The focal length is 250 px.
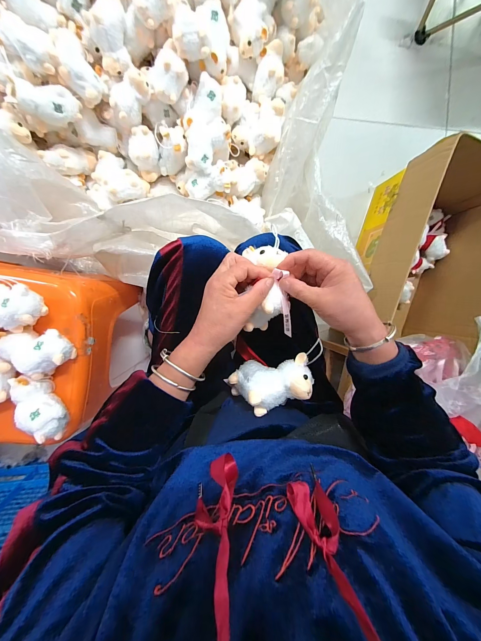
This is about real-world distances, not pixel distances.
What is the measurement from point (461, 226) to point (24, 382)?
1.208 metres

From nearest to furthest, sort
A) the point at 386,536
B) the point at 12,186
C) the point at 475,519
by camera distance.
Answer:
the point at 386,536 < the point at 475,519 < the point at 12,186

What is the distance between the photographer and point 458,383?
0.469 meters

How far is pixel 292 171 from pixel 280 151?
0.057 m

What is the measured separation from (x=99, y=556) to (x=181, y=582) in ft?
0.277

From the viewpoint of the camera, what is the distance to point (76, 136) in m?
0.634

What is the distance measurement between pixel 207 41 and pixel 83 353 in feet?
2.284

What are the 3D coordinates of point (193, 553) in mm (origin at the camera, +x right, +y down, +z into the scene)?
(-37, 183, 197)

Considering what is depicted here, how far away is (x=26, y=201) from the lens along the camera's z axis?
0.471 metres

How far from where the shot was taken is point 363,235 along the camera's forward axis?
84.5 cm

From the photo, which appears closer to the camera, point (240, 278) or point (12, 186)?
point (240, 278)

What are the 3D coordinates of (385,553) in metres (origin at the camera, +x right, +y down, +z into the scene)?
(0.117, 0.187, 0.202)

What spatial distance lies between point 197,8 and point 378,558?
3.069 ft

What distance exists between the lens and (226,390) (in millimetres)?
434

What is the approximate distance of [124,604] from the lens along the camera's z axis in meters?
0.177

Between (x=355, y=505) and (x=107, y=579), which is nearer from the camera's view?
(x=107, y=579)

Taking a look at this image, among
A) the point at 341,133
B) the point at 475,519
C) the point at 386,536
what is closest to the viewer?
the point at 386,536

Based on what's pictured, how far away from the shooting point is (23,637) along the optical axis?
16.7 centimetres

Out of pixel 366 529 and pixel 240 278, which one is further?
pixel 240 278

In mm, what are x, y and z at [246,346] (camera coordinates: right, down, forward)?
(11, 45, 439)

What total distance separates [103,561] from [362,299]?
13.83 inches

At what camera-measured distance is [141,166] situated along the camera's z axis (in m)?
0.651

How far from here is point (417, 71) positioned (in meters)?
0.836
